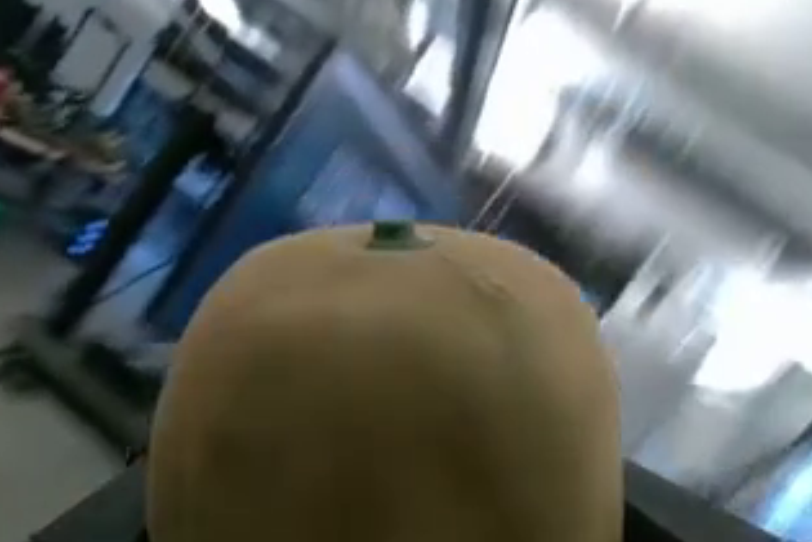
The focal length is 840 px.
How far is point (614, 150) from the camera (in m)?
3.887
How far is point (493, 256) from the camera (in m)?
0.083
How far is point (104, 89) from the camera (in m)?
4.872
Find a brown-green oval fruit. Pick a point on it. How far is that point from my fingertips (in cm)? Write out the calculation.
Where the fingertips would meet: at (375, 466), depth ~ 11.0 cm
Brown-green oval fruit: at (385, 476), depth ~ 7.2 cm
Ahead = object depth - fingertip depth = 7.2 - 11.0 = -3.8 cm
Right of the fingertips ~ -0.3 cm
Down from the fingertips ~ -0.6 cm
Straight-line distance = sqrt(ahead**2 + right**2 + down**2) = sqrt((-3.8)**2 + (-0.3)**2 + (-0.6)**2) = 3.9 cm
